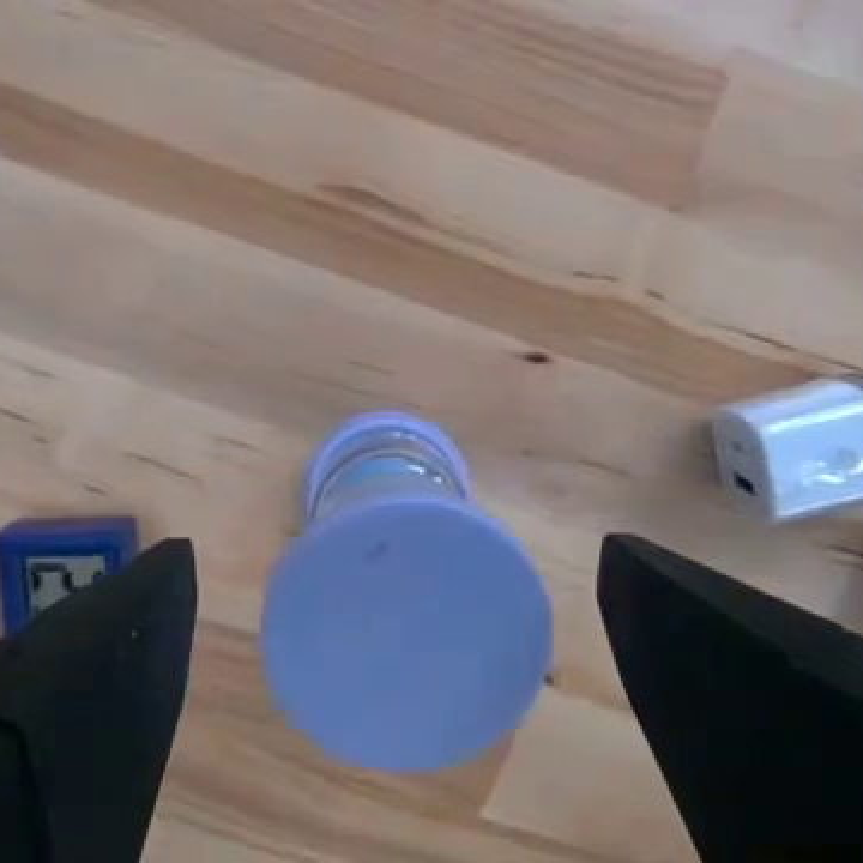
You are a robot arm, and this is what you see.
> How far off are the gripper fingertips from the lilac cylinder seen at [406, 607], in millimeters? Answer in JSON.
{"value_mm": 7}
